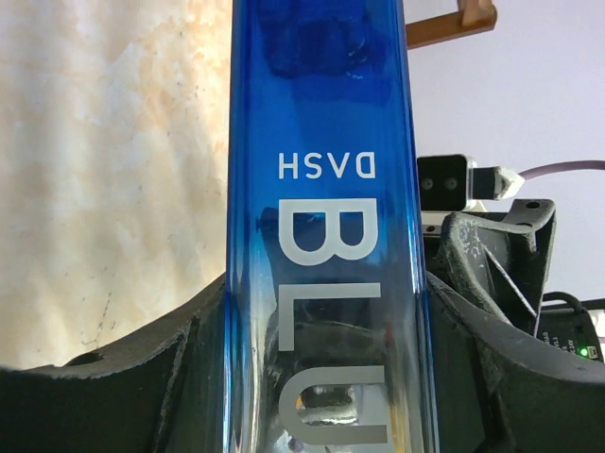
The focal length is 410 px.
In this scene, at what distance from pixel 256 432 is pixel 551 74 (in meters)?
0.698

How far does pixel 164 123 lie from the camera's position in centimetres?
27.0

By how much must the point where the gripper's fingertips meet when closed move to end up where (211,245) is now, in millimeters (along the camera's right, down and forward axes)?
(-77, -5, 157)

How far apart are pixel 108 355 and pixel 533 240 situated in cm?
20.1

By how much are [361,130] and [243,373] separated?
0.077 metres

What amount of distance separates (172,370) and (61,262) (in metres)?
0.132

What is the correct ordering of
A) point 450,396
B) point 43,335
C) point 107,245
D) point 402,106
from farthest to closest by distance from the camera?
point 107,245 > point 43,335 > point 402,106 > point 450,396

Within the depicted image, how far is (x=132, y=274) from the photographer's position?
0.226 meters

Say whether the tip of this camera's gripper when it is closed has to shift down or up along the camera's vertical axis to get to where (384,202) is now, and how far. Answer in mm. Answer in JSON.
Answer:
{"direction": "up", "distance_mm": 26}

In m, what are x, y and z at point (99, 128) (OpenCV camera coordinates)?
(-0.104, -0.050, 0.216)

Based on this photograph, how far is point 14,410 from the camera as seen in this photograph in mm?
47

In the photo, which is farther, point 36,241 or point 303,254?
point 36,241

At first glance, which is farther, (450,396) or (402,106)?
(402,106)

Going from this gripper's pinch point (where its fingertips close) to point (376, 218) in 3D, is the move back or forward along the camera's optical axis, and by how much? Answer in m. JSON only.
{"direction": "back", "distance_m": 0.032}

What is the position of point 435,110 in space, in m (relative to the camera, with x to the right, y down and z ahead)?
(0.219, -0.190, 0.657)

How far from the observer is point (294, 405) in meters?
0.104

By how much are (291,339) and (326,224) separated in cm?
3.3

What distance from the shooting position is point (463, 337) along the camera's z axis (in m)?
0.091

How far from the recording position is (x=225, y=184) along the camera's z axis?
34.0cm

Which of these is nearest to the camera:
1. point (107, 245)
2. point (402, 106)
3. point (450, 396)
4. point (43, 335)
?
point (450, 396)

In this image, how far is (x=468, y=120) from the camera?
0.647m

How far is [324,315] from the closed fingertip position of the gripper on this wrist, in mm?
40

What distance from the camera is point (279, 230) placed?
0.382 ft

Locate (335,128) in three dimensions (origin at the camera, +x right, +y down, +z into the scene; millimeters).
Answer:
(10, -30, 124)

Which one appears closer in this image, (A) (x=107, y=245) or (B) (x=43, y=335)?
(B) (x=43, y=335)

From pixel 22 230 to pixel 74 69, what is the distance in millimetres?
86

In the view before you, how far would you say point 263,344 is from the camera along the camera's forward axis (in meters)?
0.108
